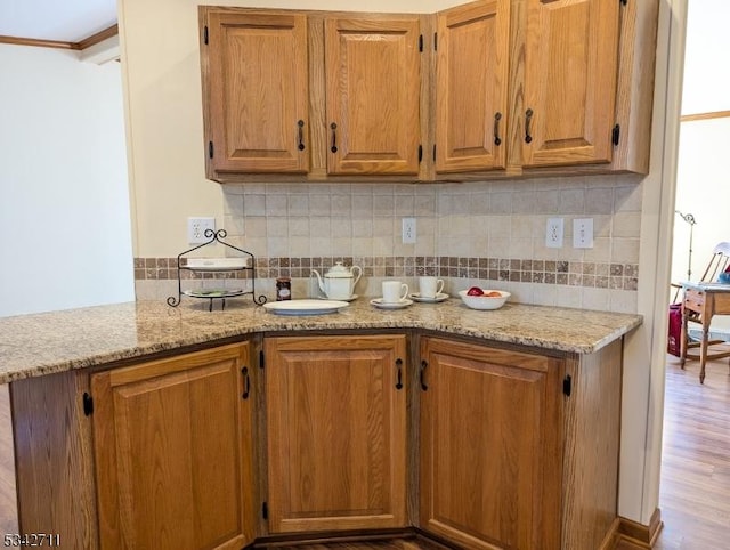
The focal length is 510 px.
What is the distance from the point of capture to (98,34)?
367cm

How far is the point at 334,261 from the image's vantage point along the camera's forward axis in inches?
94.3

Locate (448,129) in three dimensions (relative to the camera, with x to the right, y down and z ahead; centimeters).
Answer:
(33, -57, 202)

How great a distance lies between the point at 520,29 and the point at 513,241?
843 millimetres

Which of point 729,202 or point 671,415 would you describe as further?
point 729,202

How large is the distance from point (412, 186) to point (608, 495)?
151cm

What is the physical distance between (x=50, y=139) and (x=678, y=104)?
4010mm

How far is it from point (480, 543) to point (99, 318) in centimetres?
157

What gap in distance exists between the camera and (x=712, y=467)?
8.39 feet

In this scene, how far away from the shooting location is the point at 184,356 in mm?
1584

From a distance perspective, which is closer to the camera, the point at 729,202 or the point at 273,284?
the point at 273,284

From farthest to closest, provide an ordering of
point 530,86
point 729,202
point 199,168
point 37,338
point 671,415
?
point 729,202 → point 671,415 → point 199,168 → point 530,86 → point 37,338

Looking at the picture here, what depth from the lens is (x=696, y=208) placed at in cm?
519

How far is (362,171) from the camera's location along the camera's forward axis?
6.78 ft

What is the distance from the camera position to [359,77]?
203 centimetres

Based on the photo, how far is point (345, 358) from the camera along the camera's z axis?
6.03 feet

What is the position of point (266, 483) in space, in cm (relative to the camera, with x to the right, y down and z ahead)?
(-36, 77, 188)

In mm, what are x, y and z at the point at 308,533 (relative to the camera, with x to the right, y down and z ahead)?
(-215, 982, 1942)

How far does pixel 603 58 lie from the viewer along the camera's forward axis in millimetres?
1659

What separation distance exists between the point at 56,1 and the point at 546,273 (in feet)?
10.5

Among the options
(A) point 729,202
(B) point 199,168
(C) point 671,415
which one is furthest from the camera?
(A) point 729,202

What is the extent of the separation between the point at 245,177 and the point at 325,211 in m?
0.44

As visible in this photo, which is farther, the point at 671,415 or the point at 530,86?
the point at 671,415
